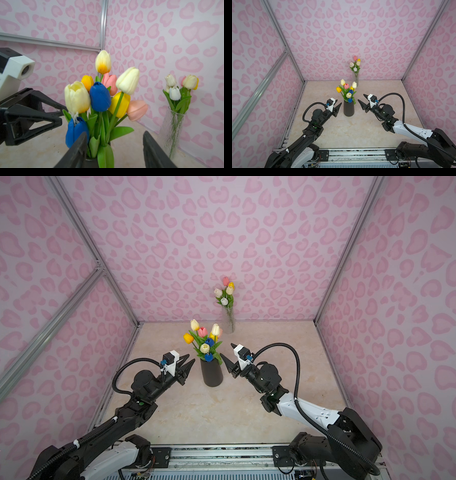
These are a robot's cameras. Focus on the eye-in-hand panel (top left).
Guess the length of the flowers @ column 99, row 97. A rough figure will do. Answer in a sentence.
Judging from the image, the flowers @ column 99, row 97 is about 43 mm long.
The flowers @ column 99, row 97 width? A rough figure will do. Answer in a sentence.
The flowers @ column 99, row 97 is roughly 29 mm across.
